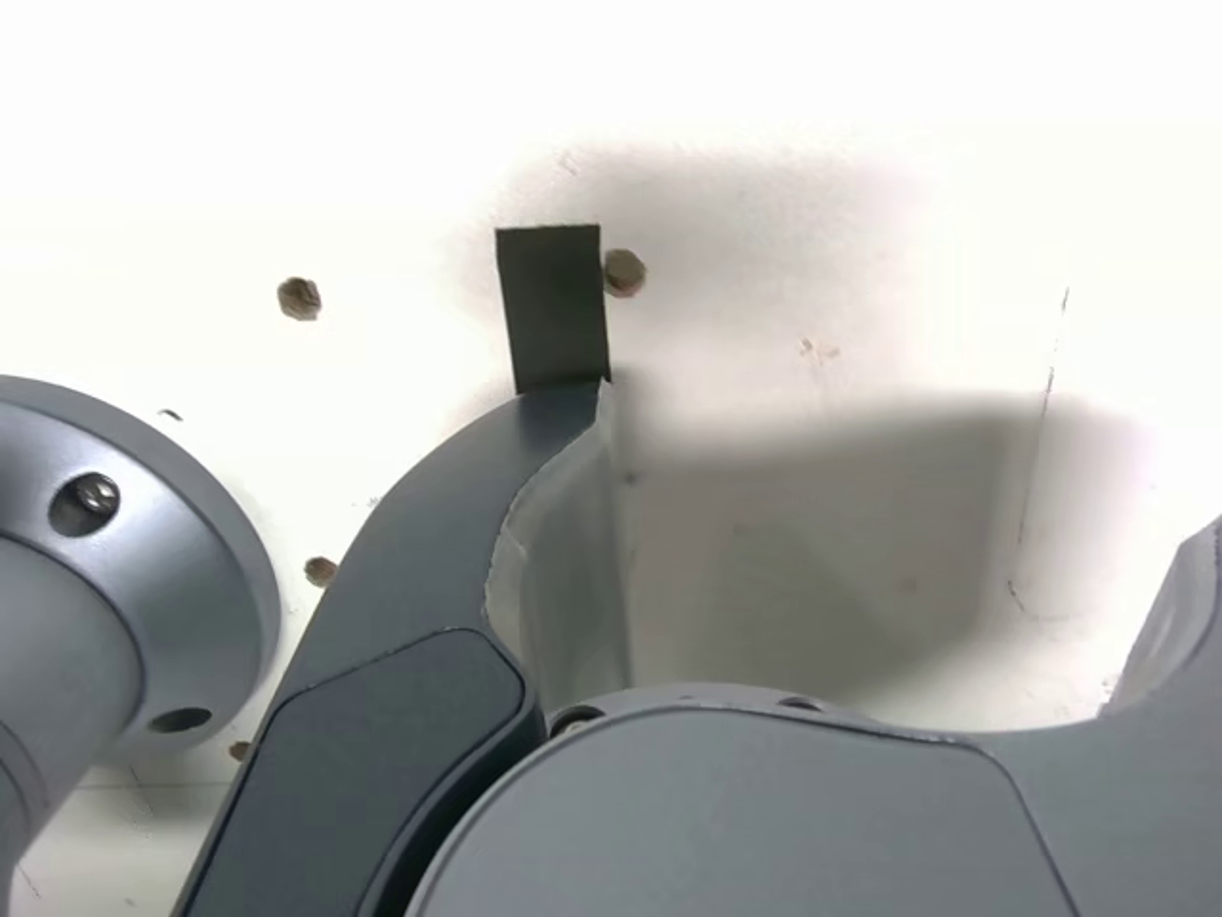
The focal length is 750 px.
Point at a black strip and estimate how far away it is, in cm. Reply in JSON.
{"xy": [548, 266], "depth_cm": 14.4}
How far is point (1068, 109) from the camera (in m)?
0.131
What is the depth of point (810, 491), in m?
0.167
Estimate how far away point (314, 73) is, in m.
0.129
